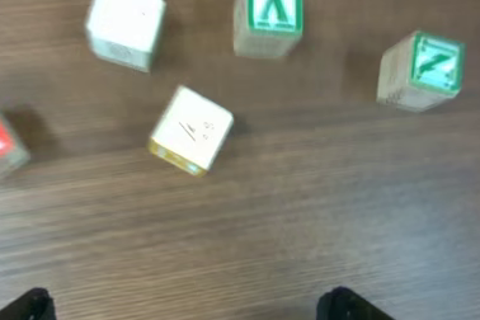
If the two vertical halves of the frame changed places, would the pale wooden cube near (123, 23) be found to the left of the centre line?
no

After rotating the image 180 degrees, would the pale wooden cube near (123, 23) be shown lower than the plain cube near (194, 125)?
yes

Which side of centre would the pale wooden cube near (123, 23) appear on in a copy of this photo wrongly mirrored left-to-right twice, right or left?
left

